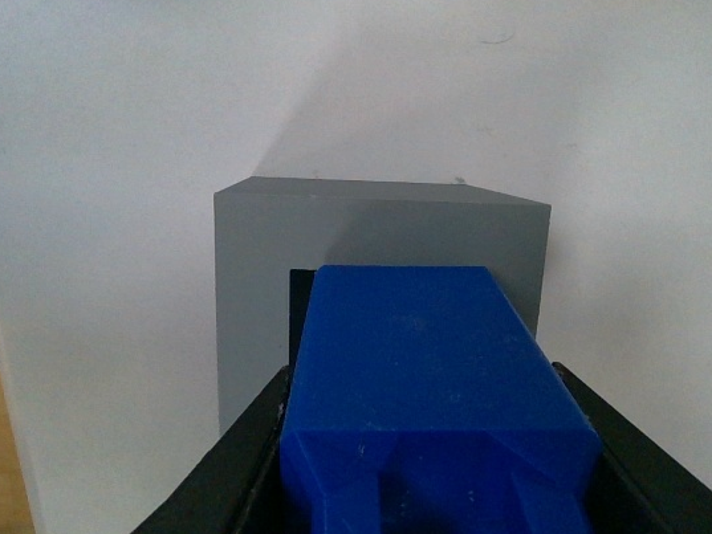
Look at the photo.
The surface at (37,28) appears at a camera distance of 19.3cm.
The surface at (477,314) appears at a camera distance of 9.9cm.
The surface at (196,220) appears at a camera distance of 20.9cm.
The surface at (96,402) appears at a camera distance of 22.0cm.
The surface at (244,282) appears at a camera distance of 13.3cm.
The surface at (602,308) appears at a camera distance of 22.9cm.
